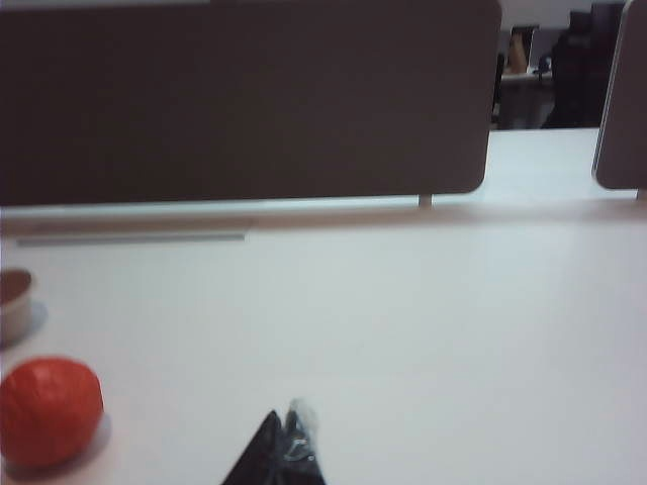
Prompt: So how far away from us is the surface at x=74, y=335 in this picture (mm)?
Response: roughly 506 millimetres

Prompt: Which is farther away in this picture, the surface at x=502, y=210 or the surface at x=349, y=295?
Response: the surface at x=502, y=210

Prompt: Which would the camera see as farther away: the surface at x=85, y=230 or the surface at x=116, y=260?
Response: the surface at x=85, y=230

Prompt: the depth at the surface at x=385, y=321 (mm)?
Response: roughly 512 millimetres

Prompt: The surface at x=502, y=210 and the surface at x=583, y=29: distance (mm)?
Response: roughly 3524 millimetres

